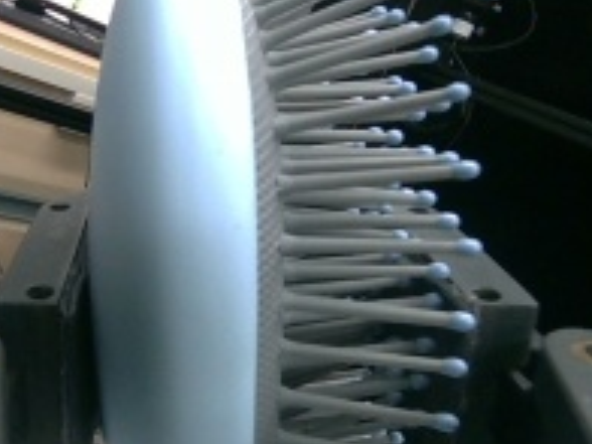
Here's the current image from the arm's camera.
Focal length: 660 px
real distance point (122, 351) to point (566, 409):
5cm
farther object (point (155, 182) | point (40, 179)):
Point (40, 179)
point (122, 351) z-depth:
8cm
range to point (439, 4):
138cm
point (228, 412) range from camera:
7cm
